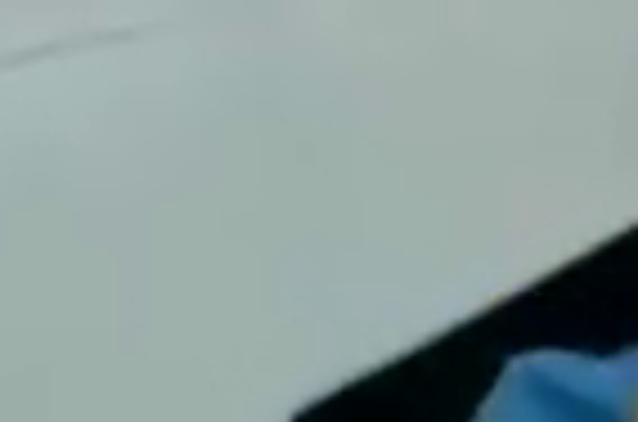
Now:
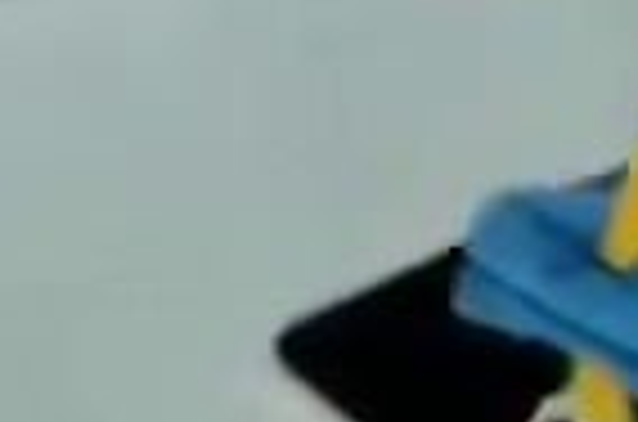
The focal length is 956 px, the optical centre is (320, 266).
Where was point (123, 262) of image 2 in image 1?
[131, 346]
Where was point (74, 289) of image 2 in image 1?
[84, 374]
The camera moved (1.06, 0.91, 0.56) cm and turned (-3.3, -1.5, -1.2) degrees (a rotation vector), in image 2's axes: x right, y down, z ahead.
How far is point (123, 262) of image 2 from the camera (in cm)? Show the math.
Same point in image 1: (131, 346)
Lens distortion: small
With the camera's turn undone = (131, 346) rotated by (3.3, 1.5, 1.2) degrees = (156, 287)
Shift in x = 156 - 123 = 33 px
Pixels from centre = 156 - 320 = -164 px
Depth = (focal length · move right - pixels from centre · move ahead) / shift = (956 · 1.06 - (-164) · 0.56) / 33 = (1013.36 - (-91.84)) / 33 = 1105.2 / 33 = 33.5 cm
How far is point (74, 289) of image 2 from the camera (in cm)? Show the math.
Same point in image 1: (84, 374)
Lens distortion: small
With the camera's turn undone = (84, 374) rotated by (3.3, 1.5, 1.2) degrees = (110, 313)
Shift in x = 110 - 74 = 36 px
Pixels from centre = 110 - 320 = -210 px
Depth = (focal length · move right - pixels from centre · move ahead) / shift = (956 · 1.06 - (-210) · 0.56) / 36 = (1013.36 - (-117.6)) / 36 = 1130.96 / 36 = 31.4 cm
